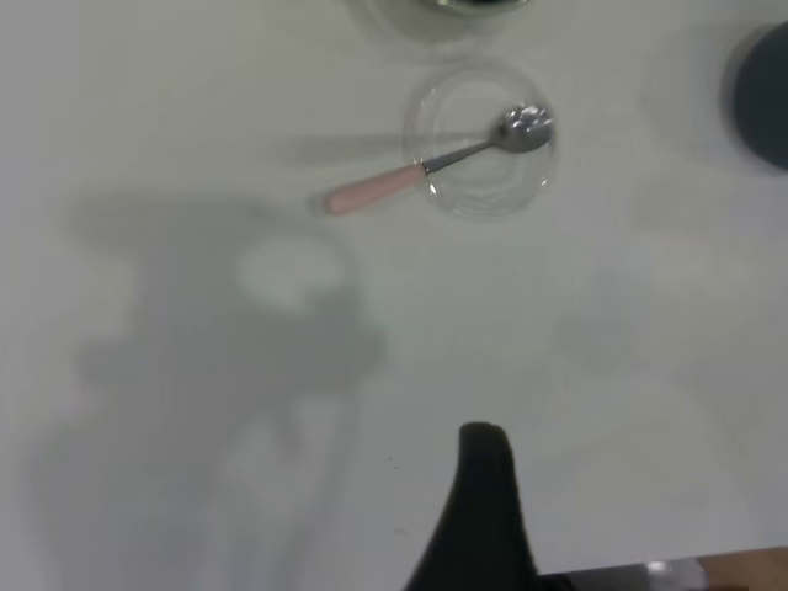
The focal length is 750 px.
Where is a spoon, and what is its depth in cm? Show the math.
Pixel: (523, 129)
Opposite edges: (329, 194), (553, 118)
Apparent size = sqrt((553 - 329)^2 + (194 - 118)^2) = 237 px
Real size: about 13.9 cm
Depth = focal length * real size / apparent size = 750 * 13.9 / 237 = 44.0 cm
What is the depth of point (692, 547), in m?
0.485
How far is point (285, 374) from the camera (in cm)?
42.0
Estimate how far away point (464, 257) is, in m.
0.440
